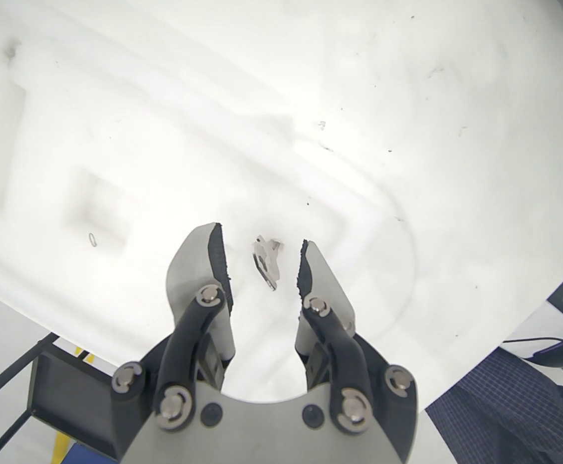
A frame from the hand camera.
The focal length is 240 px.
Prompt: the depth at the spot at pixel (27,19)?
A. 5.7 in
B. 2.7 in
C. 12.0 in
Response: A

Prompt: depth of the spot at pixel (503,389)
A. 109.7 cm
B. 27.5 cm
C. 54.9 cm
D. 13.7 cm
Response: C

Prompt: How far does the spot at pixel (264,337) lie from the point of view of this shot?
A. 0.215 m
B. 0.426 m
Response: A

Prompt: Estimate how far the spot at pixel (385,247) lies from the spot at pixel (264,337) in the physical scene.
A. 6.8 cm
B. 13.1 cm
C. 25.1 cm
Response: B

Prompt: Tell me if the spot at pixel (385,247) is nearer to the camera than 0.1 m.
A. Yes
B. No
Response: B

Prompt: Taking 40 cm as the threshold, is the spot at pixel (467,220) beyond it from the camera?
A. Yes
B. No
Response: B

